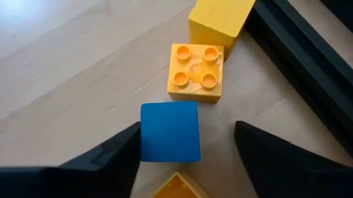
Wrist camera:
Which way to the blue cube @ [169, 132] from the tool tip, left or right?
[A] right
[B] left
[B]

